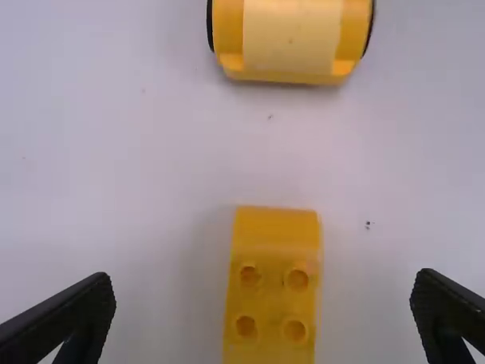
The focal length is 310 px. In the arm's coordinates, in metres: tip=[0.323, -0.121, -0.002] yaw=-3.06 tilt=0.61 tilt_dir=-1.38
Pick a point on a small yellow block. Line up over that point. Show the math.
Small yellow block: at (275, 300)
Where the gripper would land: (266, 282)
Error right in the image ~ 0.003 m
Error up in the image ~ -0.006 m
Image right, in the arm's axes = (cos(yaw), sin(yaw)) = (cos(-3.06), sin(-3.06)) = (-0.997, -0.082)
Image up, in the arm's axes = (-sin(yaw), cos(yaw)) = (0.082, -0.997)
Move = error right * image right + error up * image up = 0.003 * (-0.997, -0.082) + (-0.006) * (0.082, -0.997) = (-0.003, 0.006) m
New position = tip + move = (0.323, -0.121) + (-0.003, 0.006) = (0.320, -0.115) m
Length of the move = sqrt((-0.003)**2 + 0.006**2) = 0.007 m
Lined up before the move (within 0.02 m)? 0.007 < 0.02, so yes
